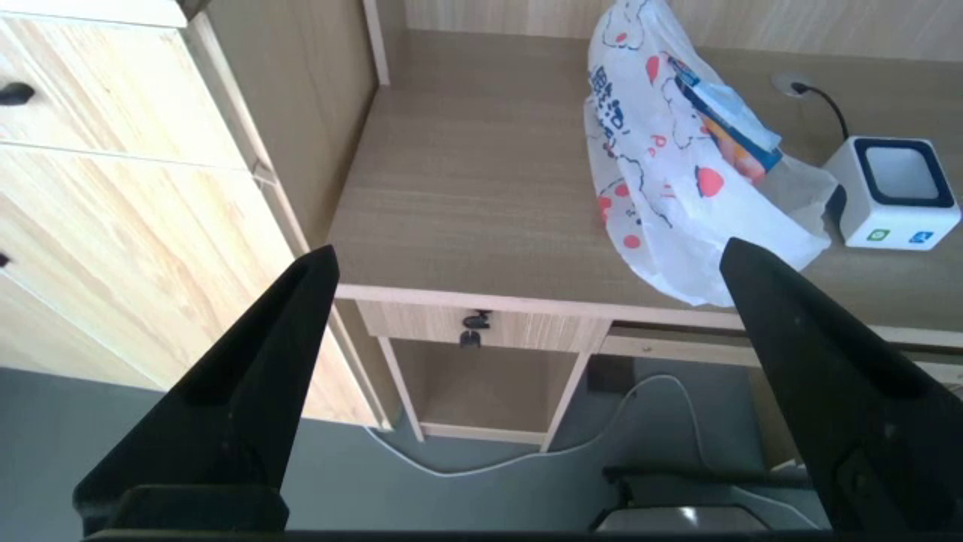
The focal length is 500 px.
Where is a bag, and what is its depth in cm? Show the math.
Pixel: (655, 179)
Edge pixels: (609, 233), (744, 102)
Size in pixels = sqrt((744 - 609)**2 + (233 - 102)**2) = 188 px
Actual size ~ 16.7 cm
Distance from the camera = focal length * actual size / size in pixels = 500 * 16.7 / 188 = 44.4 cm
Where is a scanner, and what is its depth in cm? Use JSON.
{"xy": [899, 190], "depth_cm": 52.0}
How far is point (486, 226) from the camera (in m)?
0.549
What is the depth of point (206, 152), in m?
0.424
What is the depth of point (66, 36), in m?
0.346
